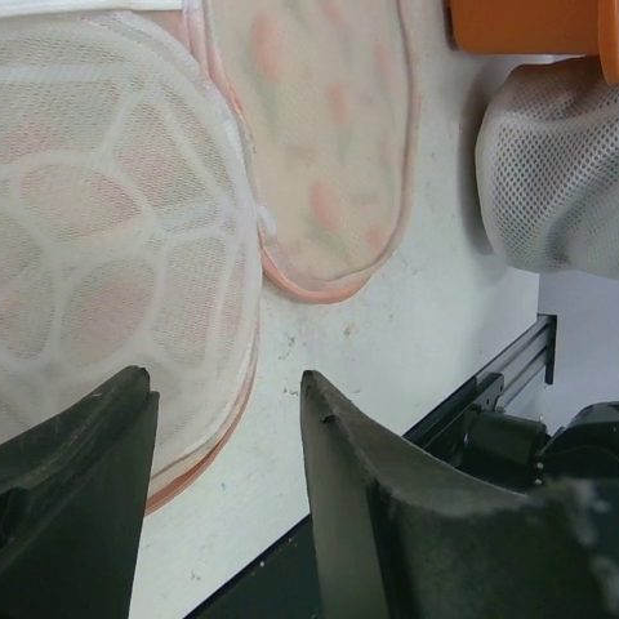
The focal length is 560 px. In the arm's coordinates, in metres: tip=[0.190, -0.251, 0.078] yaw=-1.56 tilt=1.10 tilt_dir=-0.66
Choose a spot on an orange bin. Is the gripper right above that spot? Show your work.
Orange bin: at (609, 29)
Where the gripper would land: (89, 351)
Error right in the picture ≈ 0.262 m
Error up in the picture ≈ 0.156 m
Picture right, in the arm's axes = (cos(yaw), sin(yaw)) = (cos(-1.56), sin(-1.56)) = (0.011, -1.000)
Picture up, in the arm's axes = (-sin(yaw), cos(yaw)) = (1.000, 0.011)
Move = error right × picture right + error up × picture up = 0.262 × (0.011, -1.000) + 0.156 × (1.000, 0.011) = (0.159, -0.260) m
New position = tip + move = (0.190, -0.251) + (0.159, -0.260) = (0.349, -0.511) m
Distance to move = √(0.159² + (-0.260)²) = 0.305 m
Lined up (within 0.02 m)? 0.305 ≥ 0.02, so no
